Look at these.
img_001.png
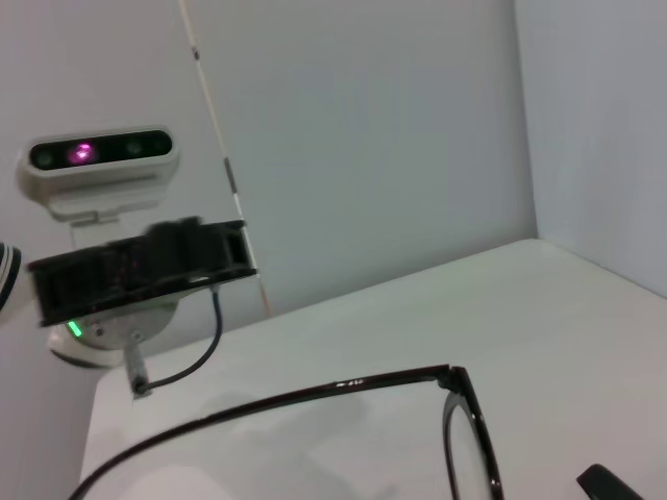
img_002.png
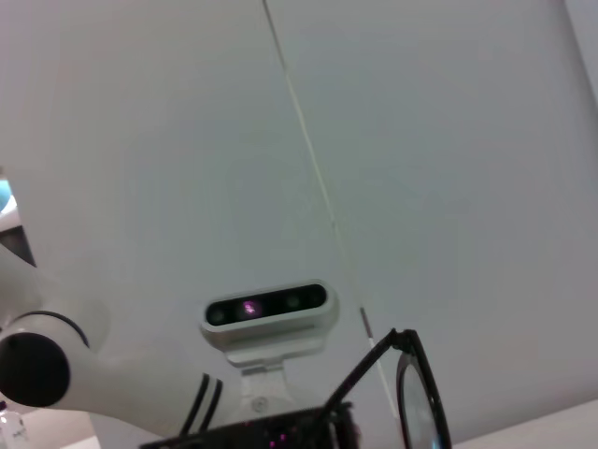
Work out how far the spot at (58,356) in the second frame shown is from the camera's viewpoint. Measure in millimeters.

379

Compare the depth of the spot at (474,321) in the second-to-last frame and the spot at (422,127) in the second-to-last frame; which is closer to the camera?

spot at (474,321) in the second-to-last frame

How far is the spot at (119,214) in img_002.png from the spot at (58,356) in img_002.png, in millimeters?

437

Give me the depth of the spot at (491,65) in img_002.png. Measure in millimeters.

827

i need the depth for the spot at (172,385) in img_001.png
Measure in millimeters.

698

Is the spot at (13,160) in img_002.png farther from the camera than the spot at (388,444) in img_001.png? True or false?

true

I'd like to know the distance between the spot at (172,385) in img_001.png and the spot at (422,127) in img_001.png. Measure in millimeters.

463

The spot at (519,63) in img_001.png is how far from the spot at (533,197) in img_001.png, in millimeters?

190

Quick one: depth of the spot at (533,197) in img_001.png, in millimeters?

919

